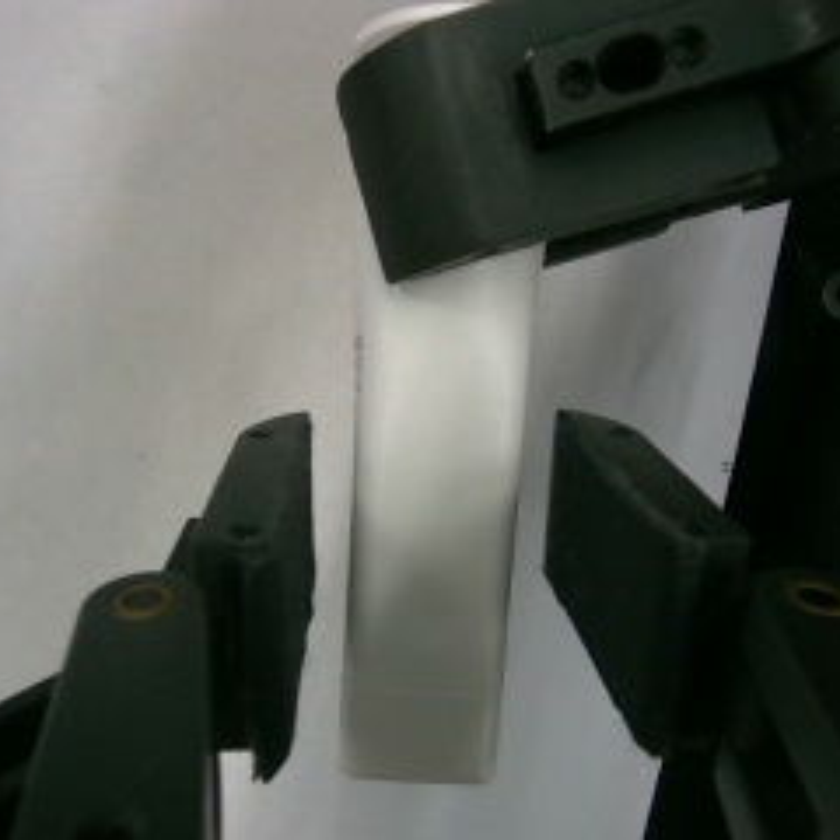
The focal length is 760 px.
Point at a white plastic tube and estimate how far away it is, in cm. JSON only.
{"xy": [446, 323], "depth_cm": 8.5}
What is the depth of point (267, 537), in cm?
7.4
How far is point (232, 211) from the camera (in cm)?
18.8
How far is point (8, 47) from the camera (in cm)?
18.3
